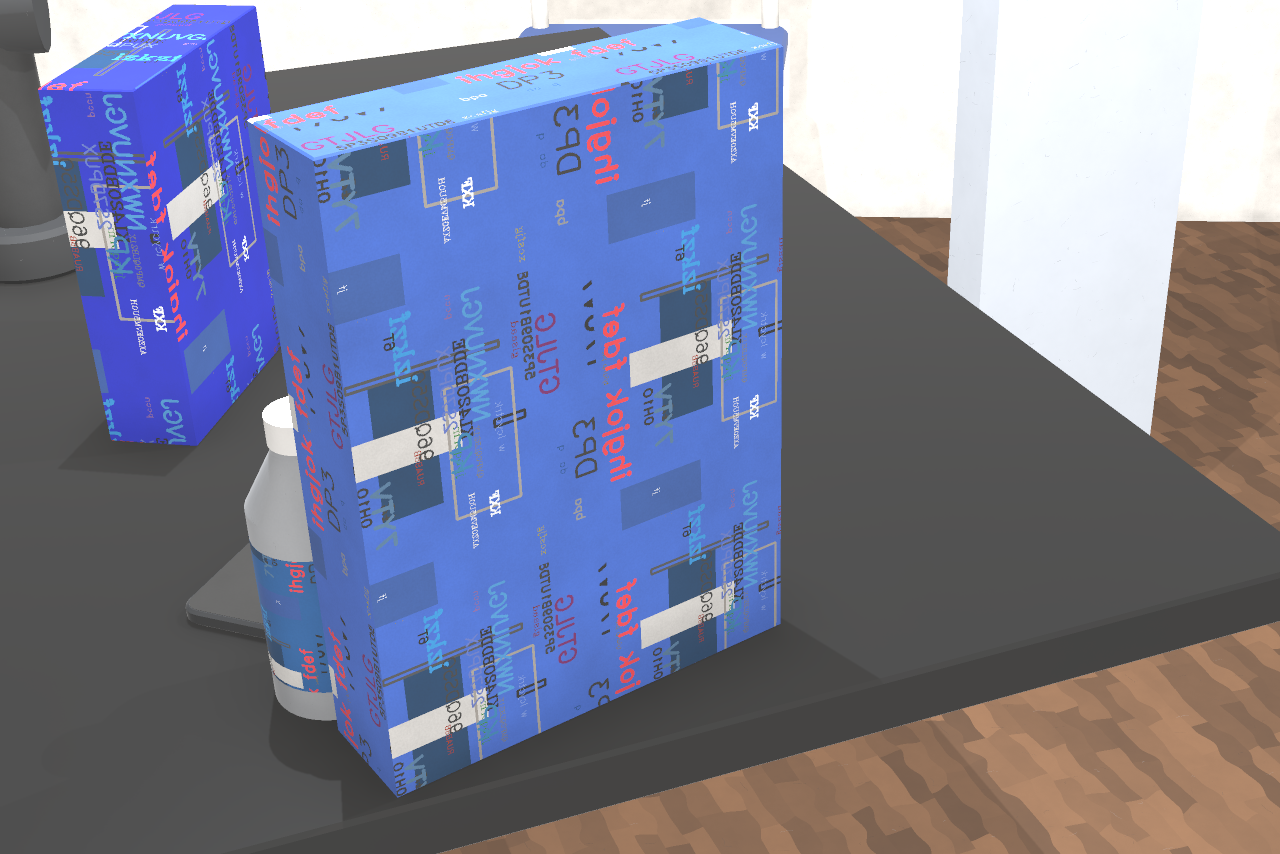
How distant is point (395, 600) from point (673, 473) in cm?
13.2

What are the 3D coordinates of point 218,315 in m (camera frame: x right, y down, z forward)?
(-0.242, -0.064, 0.982)

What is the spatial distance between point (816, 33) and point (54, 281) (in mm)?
2159

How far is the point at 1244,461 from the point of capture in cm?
241.7

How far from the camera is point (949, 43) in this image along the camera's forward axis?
121.94 inches

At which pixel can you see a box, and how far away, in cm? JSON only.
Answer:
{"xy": [168, 217], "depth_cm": 91.3}

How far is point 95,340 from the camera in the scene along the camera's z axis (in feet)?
3.094

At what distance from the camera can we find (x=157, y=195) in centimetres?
89.9

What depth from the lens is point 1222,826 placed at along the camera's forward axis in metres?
1.767

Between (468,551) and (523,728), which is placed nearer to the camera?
(468,551)

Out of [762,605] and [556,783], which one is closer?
[556,783]

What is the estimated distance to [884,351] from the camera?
40.98 inches

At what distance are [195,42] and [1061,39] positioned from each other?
3.913 feet

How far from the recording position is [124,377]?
0.951 meters

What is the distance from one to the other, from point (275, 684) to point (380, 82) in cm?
91.9

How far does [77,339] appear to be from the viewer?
1.096 meters

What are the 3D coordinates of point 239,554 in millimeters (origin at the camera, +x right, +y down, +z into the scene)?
(-199, 63, 848)

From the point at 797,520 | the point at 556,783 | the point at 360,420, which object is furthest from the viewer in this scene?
the point at 797,520
